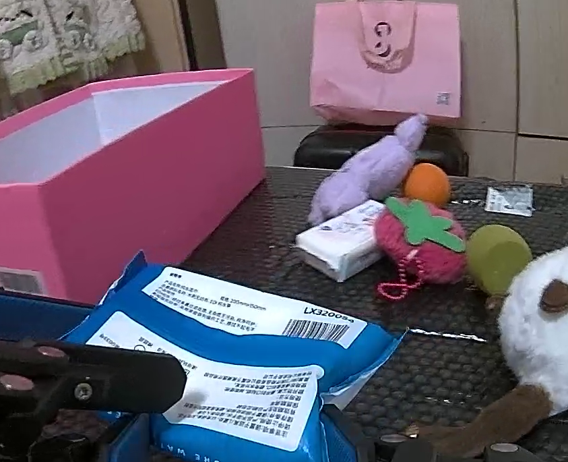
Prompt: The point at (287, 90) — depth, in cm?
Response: 120.3 centimeters.

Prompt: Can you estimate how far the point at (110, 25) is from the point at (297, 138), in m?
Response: Approximately 0.567 meters.

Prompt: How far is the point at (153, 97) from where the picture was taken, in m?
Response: 0.514 meters or so.

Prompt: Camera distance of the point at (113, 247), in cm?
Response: I'd say 28.8 centimeters.

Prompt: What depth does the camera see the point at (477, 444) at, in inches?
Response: Estimated at 7.1 inches.

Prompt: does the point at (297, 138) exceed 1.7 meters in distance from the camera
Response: nope

